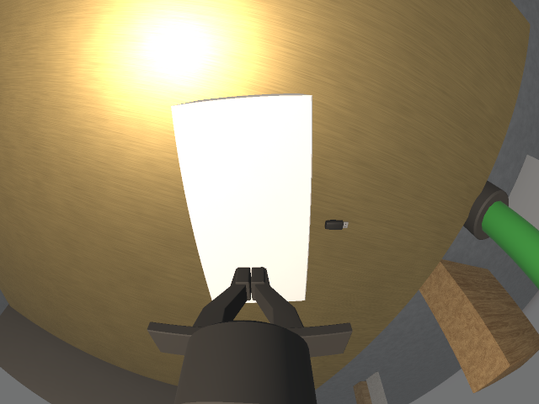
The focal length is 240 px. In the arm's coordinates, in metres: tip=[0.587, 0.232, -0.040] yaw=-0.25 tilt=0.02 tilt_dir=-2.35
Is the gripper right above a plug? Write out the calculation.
Plug: pixel (335, 225)
Spot straight below the gripper: (255, 230)
Error right in the picture ≈ 0.090 m
Error up in the picture ≈ -0.041 m, after correcting for the viewing angle (in raw pixels, the point is above the landing spot)
Picture right, in the arm's axes = (cos(yaw), sin(yaw)) = (cos(-0.25), sin(-0.25)) = (0.969, -0.247)
Picture up, in the arm's axes = (-sin(yaw), cos(yaw)) = (0.247, 0.969)
Move = error right × picture right + error up × picture up = 0.090 × (0.969, -0.247) + (-0.041) × (0.247, 0.969) = (0.077, -0.062) m
Target = tip + move = (0.587, 0.232) + (0.077, -0.062) = (0.664, 0.170) m
Length of the move = √(0.077² + (-0.062)²) = 0.099 m
Lined up (within 0.02 m)? 0.099 ≥ 0.02, so no
